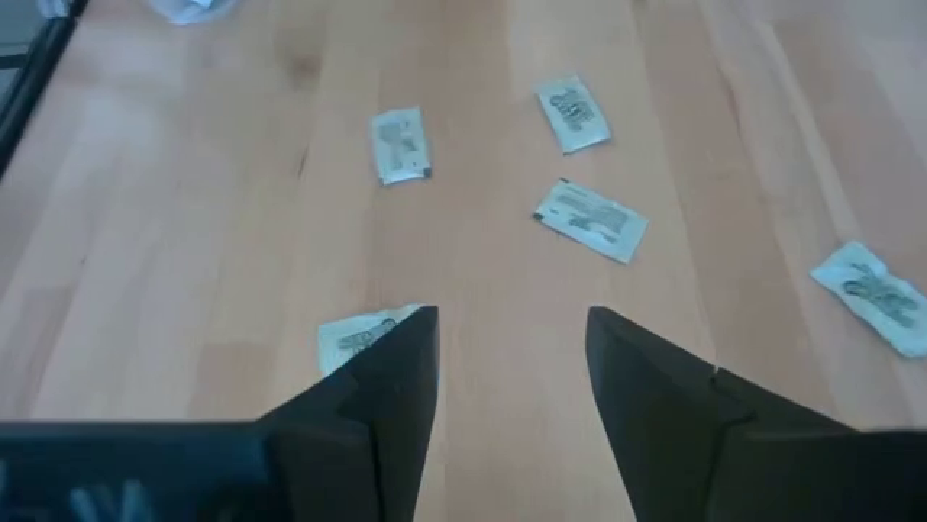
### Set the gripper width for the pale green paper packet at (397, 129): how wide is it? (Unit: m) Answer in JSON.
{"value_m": 0.037}

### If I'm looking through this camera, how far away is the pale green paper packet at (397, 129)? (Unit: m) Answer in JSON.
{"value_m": 0.325}

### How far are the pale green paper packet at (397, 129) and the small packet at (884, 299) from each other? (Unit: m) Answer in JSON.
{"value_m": 0.298}

